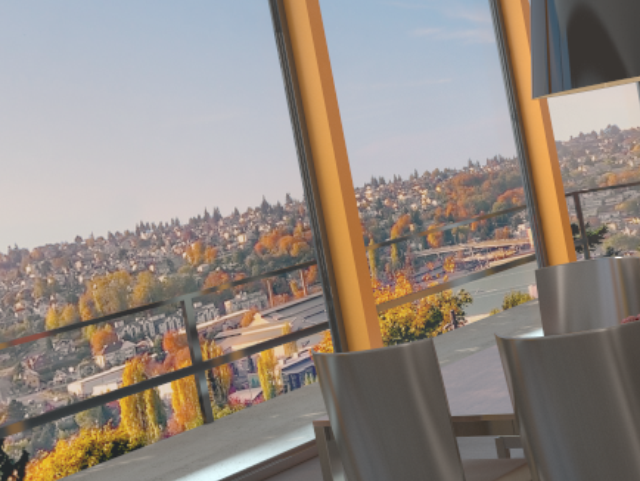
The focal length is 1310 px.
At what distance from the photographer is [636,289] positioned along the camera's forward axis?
4879 mm

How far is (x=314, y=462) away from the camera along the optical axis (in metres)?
7.07

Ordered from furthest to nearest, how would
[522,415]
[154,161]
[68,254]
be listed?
[154,161], [68,254], [522,415]

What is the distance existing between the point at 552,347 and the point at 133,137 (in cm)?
362

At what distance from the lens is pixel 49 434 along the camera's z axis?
606cm

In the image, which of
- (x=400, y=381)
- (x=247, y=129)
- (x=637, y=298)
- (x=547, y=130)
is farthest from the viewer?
(x=547, y=130)

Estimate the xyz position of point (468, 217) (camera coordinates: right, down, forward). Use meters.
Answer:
(0.97, -0.15, 8.54)

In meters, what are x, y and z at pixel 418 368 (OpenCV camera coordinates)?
(0.28, 0.37, 3.80)

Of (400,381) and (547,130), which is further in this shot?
(547,130)

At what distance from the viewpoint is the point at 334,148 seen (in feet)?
24.1

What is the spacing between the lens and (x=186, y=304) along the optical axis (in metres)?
6.71

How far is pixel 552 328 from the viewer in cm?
511

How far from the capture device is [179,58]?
6839 mm

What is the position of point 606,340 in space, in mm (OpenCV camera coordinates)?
(736, 258, 3326)

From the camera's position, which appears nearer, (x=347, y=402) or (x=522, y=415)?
(x=522, y=415)

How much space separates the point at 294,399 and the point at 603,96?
13.7 ft

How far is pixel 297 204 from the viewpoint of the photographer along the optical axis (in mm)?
7367

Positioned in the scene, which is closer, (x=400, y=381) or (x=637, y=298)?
(x=400, y=381)

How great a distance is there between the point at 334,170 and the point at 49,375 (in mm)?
2055

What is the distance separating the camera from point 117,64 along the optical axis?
21.5 feet

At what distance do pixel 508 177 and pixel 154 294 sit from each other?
3226mm

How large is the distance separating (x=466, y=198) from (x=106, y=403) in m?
3.13

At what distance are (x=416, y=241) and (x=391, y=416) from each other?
14.2 feet
